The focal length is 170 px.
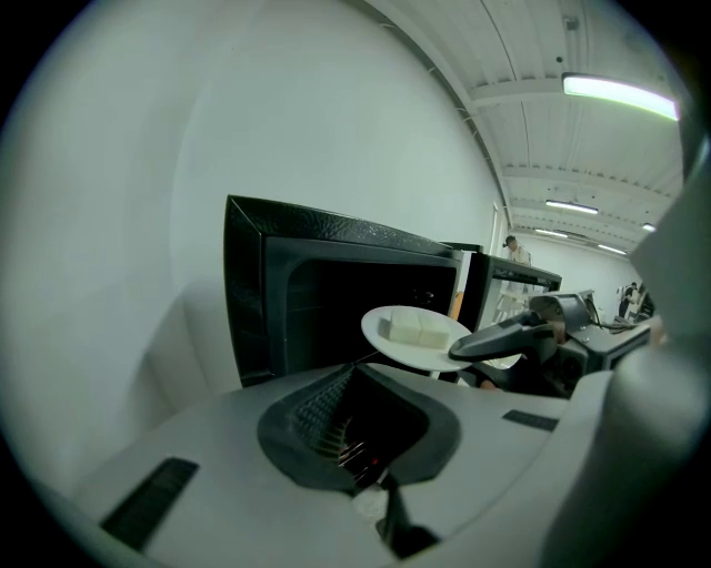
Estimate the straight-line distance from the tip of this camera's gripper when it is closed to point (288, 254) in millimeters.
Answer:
88

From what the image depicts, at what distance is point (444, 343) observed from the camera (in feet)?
0.551

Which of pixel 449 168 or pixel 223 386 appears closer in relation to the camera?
pixel 223 386

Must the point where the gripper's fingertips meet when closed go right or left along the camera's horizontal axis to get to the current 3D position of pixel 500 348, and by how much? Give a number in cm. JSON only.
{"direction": "right", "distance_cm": 13.1}

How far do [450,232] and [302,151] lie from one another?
4.139 ft

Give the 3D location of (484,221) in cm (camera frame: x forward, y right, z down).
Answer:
(192.6, 180.7, -87.4)

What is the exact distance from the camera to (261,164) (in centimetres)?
41.0

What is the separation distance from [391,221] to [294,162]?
1.728 ft

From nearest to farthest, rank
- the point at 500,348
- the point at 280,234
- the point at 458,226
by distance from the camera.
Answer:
the point at 280,234, the point at 500,348, the point at 458,226

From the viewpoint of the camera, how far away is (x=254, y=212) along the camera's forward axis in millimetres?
82

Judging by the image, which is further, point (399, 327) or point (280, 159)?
point (280, 159)

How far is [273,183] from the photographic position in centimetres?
45.2

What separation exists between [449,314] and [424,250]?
0.193 metres

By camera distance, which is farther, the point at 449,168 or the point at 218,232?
the point at 449,168

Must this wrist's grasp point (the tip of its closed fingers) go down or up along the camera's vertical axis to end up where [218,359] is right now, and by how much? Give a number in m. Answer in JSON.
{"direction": "down", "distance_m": 0.213}

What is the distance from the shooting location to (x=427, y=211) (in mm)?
1000

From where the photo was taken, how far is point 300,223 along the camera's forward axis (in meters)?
0.101

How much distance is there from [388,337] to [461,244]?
24.6cm

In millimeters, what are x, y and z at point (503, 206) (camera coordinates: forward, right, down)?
(2580, 3020, -1570)

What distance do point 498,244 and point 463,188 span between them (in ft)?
7.564

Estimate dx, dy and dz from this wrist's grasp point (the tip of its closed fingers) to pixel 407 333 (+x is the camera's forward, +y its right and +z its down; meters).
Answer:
(0.059, 0.046, -0.001)

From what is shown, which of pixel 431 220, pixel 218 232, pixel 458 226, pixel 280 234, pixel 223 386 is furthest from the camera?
pixel 458 226

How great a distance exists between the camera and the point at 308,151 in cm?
48.4

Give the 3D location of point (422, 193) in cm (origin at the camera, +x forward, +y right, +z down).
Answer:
(92.8, 41.7, -56.1)

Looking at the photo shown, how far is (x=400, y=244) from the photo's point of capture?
17.3cm

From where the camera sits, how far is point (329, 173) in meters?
0.556

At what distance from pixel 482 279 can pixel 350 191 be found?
0.579m
